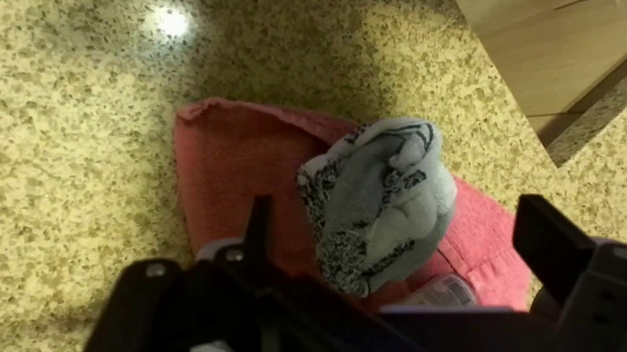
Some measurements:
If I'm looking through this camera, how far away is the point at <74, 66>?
24.5 centimetres

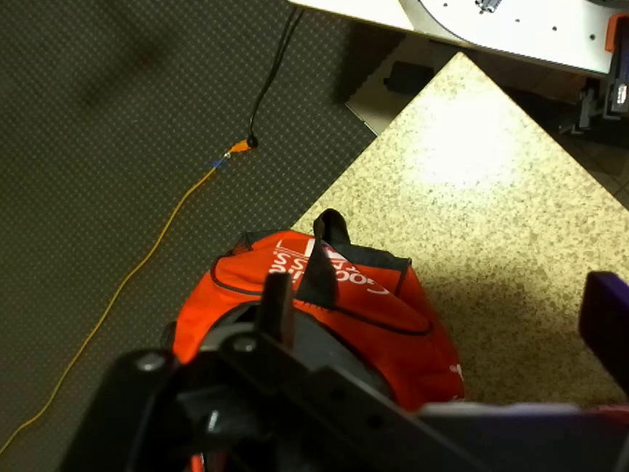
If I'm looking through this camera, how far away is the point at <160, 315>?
178.9 centimetres

